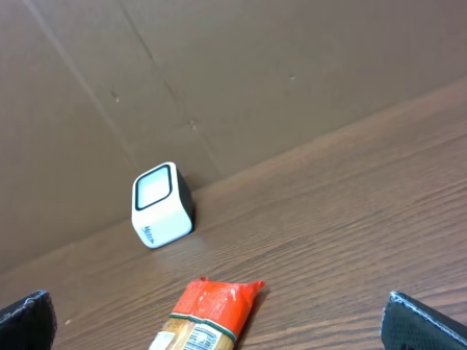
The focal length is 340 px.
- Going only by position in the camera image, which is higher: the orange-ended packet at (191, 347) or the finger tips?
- The finger tips.
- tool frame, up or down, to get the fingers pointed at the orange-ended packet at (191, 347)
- Down.
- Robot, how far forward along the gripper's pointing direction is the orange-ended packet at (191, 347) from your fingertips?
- 13.7 cm.
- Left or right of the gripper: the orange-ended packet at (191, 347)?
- Left.
